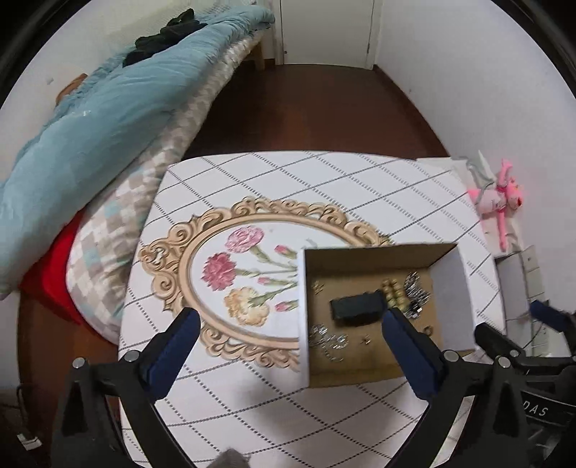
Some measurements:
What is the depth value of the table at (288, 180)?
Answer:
32.1 centimetres
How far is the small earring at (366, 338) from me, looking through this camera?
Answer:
22.1 centimetres
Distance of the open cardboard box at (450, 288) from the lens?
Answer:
20.3 centimetres
